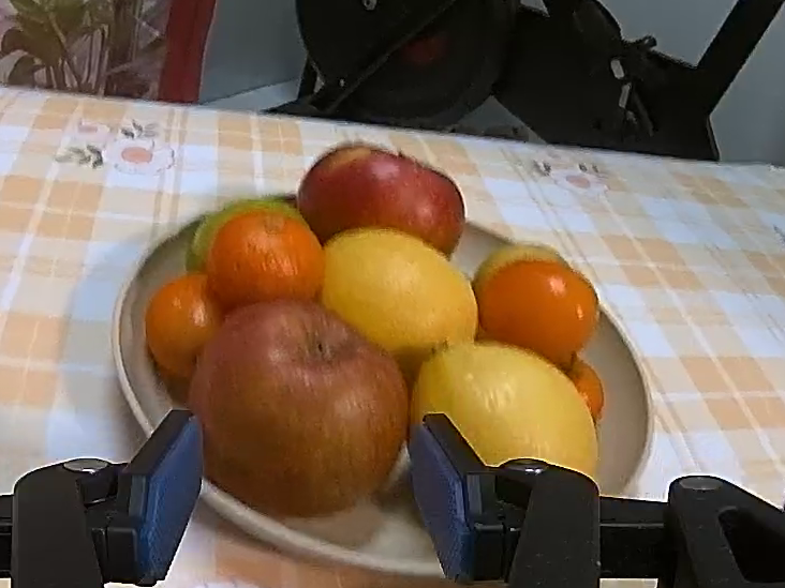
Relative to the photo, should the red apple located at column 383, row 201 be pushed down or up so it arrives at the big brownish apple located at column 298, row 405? down
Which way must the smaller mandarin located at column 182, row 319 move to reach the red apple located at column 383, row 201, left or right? right
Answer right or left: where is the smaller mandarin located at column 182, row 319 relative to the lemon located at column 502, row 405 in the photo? left
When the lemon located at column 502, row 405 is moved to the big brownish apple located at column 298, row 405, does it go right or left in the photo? left
